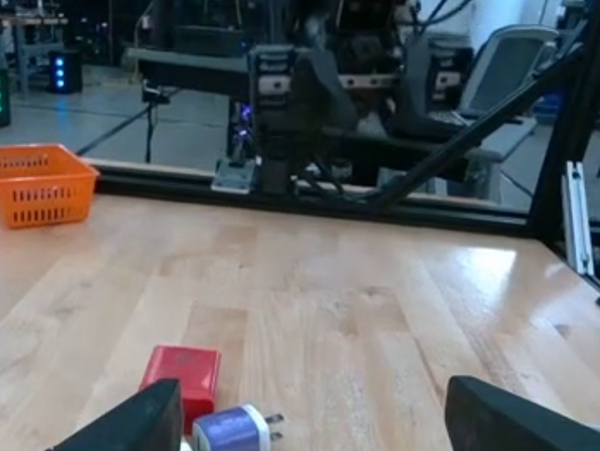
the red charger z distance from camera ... 346 mm
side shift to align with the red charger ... 58 mm to the left
